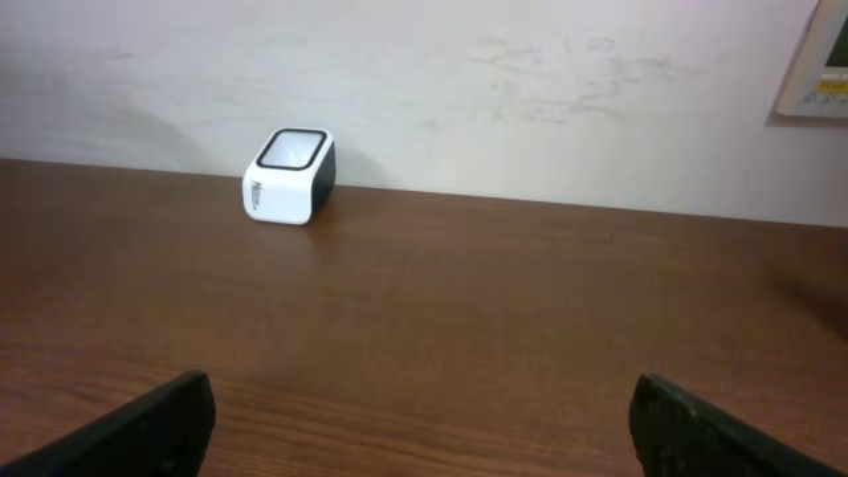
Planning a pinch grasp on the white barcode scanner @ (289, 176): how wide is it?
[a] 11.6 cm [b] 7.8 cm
[a] 11.6 cm
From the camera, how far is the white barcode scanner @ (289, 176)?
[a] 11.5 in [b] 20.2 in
[b] 20.2 in
